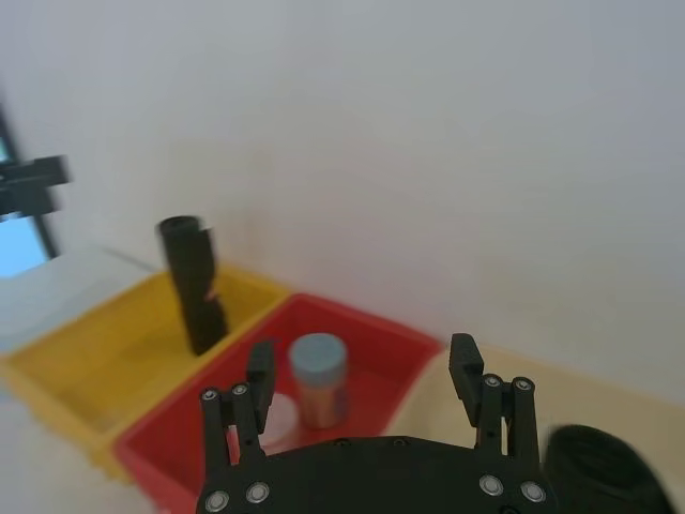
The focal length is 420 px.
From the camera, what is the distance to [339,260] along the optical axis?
1.496 ft

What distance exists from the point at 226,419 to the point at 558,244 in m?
0.29

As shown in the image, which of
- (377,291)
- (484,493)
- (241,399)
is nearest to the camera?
(484,493)

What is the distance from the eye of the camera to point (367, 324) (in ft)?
1.43

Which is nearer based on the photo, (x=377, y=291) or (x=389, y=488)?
(x=389, y=488)

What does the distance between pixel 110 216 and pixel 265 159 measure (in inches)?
13.81

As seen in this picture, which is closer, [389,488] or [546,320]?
[389,488]

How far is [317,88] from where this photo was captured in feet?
1.21

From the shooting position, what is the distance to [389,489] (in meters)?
0.10

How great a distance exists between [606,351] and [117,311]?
0.51 meters

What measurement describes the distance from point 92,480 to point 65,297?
0.32 metres

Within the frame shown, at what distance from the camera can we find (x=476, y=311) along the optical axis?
40.0 centimetres

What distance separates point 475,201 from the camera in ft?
1.14

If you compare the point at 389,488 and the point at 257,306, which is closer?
the point at 389,488

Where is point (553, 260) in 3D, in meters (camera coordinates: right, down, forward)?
(0.169, 0.003, 0.338)

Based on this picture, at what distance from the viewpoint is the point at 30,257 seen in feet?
2.50

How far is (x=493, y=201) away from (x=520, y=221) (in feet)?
0.09

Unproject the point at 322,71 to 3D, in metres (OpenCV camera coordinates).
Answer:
(-0.019, -0.158, 0.356)

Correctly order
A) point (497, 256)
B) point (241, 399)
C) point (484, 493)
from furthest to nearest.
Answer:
point (497, 256), point (241, 399), point (484, 493)

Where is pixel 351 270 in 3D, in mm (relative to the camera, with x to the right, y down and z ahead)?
(7, 14, 454)

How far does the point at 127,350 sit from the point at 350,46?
1.381 ft

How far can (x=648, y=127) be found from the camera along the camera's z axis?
262 mm

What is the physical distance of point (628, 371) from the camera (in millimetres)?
347
